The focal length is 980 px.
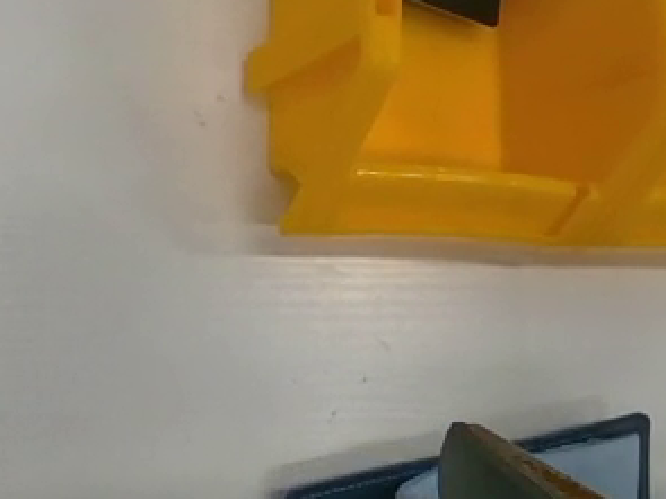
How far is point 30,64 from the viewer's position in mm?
290

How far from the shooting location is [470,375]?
0.368m

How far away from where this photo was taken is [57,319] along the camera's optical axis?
285mm

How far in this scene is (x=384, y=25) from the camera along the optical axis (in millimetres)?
265

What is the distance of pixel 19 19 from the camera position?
290mm

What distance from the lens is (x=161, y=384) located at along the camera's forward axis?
0.988ft

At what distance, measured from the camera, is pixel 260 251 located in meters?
0.326

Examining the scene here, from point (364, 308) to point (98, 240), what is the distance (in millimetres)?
99

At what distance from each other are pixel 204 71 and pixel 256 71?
1.7 cm

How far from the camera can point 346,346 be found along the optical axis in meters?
0.340

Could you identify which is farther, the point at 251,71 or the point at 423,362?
the point at 423,362

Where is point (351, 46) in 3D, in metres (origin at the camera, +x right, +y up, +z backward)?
(0.004, 0.054, -0.271)

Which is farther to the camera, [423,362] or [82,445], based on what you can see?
[423,362]

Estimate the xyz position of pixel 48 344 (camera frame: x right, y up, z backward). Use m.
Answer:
(-0.085, -0.028, -0.283)

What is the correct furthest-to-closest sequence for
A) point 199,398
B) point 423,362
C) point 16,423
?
point 423,362 → point 199,398 → point 16,423

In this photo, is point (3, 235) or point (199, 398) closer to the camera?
point (3, 235)

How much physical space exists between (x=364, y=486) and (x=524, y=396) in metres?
0.083

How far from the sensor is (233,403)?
1.031 ft

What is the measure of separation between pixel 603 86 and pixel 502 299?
84 mm

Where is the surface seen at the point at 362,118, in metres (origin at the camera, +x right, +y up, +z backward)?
(0.007, 0.035, -0.276)

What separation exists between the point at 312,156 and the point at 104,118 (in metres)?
0.067

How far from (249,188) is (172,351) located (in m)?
0.061

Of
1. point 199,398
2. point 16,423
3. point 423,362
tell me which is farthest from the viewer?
point 423,362
